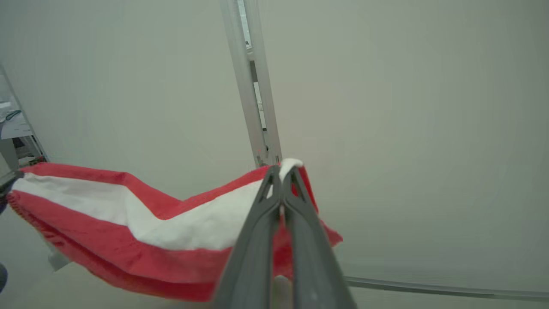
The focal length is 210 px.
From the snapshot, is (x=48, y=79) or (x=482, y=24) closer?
(x=482, y=24)

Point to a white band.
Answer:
(129, 222)

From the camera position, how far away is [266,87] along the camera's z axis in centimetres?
51.4

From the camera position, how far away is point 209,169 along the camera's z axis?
0.643m

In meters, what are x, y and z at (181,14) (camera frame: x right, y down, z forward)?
(-0.221, -0.337, 0.504)

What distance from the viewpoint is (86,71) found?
64.5 centimetres

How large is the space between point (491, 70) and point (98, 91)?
102.0 cm

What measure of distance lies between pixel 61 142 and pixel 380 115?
1117 mm

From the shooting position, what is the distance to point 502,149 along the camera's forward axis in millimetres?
422

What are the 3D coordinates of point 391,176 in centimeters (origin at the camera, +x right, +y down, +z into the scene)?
(28.7, 5.5, 50.2)

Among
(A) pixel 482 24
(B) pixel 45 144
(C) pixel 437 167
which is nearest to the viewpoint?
(A) pixel 482 24

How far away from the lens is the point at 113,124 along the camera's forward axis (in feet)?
2.262

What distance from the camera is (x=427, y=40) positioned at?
1.303 ft

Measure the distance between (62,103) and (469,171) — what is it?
1237 millimetres

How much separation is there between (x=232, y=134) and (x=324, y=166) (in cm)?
25.9

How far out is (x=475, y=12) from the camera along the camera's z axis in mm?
361

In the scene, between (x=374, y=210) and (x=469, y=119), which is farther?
(x=374, y=210)

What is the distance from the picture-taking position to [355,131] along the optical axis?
0.493m
